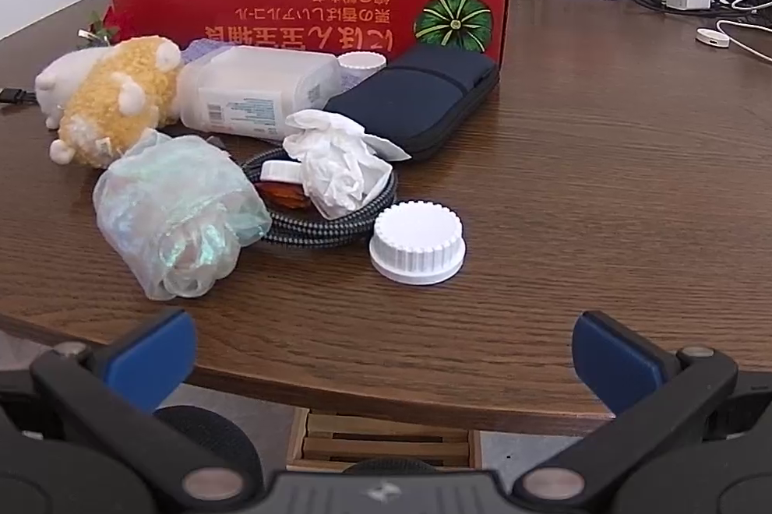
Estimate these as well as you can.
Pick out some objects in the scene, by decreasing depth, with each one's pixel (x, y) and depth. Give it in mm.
white plastic lid: [363, 64], 422 mm
dark blue case: [419, 100], 341 mm
yellow plush toy: [129, 91], 301 mm
white plastic lid: [288, 171], 282 mm
crumpled white tissue: [343, 167], 266 mm
coiled black cable: [288, 228], 251 mm
white plastic lid: [413, 242], 242 mm
iridescent plastic bag: [180, 212], 208 mm

